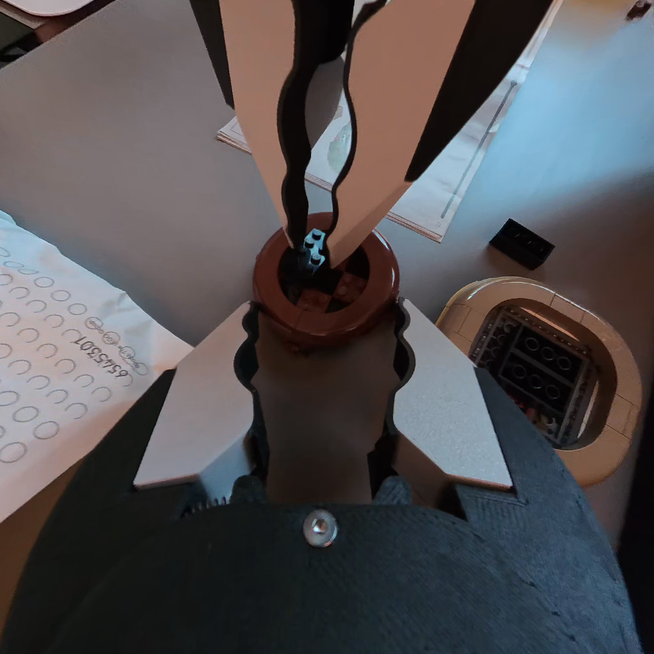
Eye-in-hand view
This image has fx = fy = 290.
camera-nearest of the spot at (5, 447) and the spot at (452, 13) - The spot at (452, 13)
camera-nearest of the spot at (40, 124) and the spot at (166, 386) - The spot at (166, 386)
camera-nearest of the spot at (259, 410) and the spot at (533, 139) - The spot at (259, 410)
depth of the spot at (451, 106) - 74 mm
